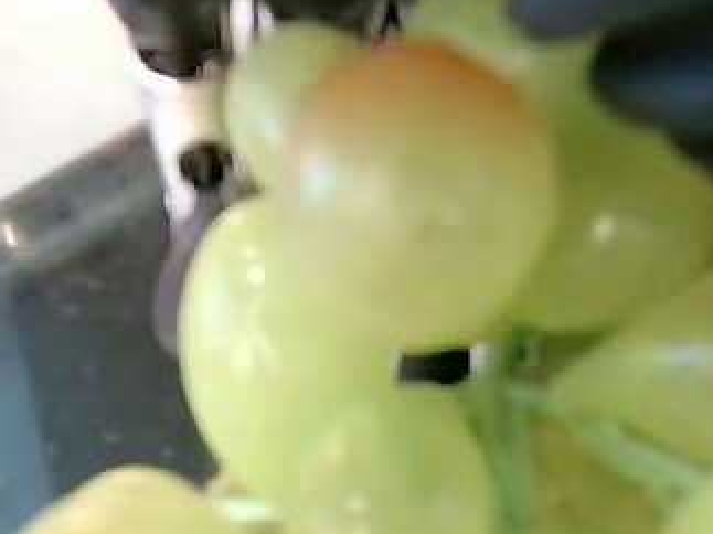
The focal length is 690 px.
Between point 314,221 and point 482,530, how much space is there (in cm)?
4.2

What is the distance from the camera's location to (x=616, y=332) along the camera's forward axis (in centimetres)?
8.4

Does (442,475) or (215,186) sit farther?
(215,186)

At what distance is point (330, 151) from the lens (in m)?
0.078

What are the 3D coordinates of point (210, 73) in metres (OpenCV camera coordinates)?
(-0.024, -0.031, 0.119)

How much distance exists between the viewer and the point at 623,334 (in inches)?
3.26

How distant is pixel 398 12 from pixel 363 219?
3.3cm

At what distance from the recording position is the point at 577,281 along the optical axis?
0.265ft

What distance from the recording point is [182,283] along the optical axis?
132mm

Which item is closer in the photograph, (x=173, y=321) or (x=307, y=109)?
(x=307, y=109)

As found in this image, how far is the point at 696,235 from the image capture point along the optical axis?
78 millimetres

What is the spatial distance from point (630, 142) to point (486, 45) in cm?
1.9

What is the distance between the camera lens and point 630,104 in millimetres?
63

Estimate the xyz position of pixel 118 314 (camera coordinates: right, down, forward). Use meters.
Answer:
(-0.070, 0.014, 0.203)

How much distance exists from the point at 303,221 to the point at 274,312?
12 mm

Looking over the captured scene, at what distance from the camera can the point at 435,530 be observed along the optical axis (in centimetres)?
7.6

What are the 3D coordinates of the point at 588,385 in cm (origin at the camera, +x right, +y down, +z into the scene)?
(3.0, 1.5, 8.4)

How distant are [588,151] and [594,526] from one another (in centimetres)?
4.4

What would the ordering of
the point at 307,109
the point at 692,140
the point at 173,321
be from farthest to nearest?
the point at 173,321 > the point at 307,109 > the point at 692,140

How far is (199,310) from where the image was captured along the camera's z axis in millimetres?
93

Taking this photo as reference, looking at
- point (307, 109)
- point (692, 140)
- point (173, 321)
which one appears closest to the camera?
point (692, 140)

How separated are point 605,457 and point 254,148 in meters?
0.061

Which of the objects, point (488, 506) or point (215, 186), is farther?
point (215, 186)
